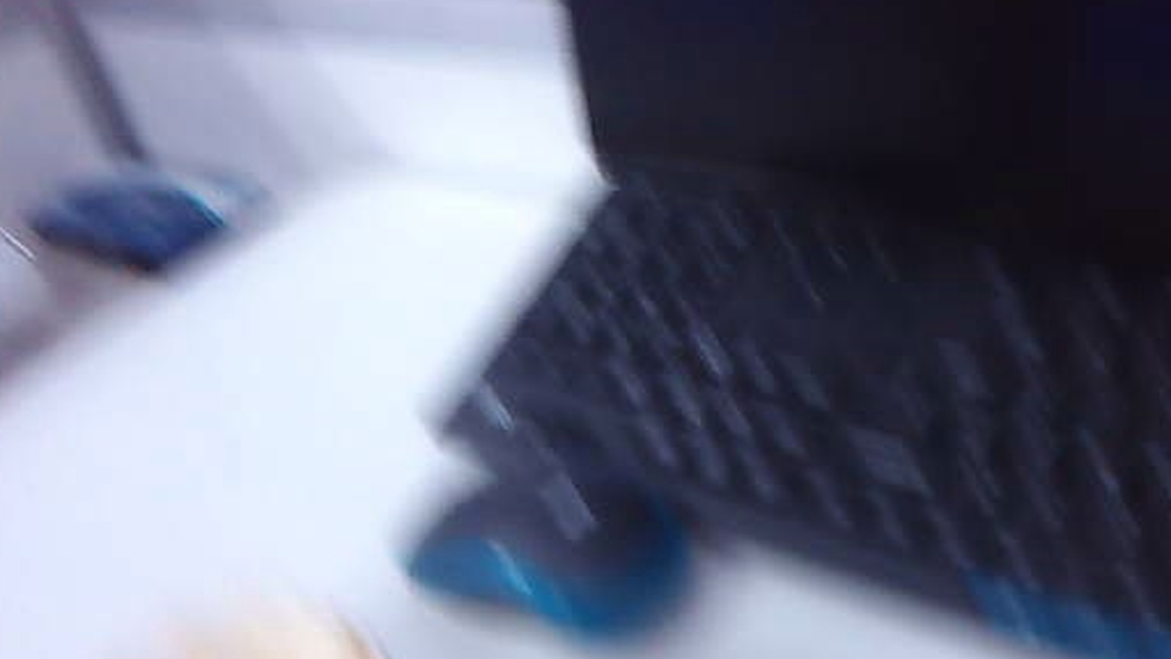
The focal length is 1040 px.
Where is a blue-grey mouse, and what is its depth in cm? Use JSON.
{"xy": [588, 556], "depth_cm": 30.4}
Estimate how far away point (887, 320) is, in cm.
35.4
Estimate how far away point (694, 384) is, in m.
0.362
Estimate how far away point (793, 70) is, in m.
0.332
